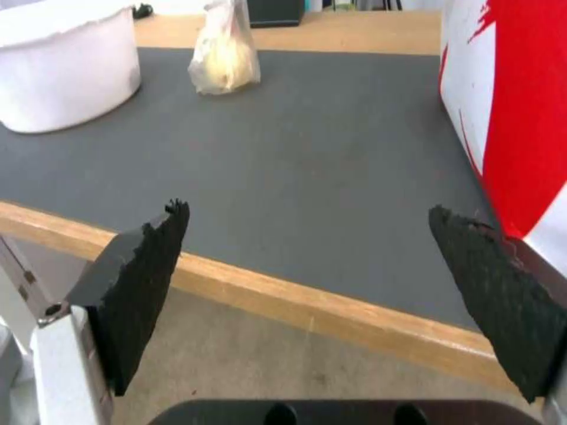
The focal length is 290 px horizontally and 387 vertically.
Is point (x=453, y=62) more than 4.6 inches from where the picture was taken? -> Yep.
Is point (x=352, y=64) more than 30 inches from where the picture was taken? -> Nope.
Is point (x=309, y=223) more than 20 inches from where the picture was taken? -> Nope.
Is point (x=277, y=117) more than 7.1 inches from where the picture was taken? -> Yep.
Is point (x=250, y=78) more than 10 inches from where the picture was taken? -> Yep.
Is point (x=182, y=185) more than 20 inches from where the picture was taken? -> Nope.
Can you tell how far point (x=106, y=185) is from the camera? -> 11.9 inches.
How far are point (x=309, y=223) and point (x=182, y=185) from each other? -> 5.3 inches.
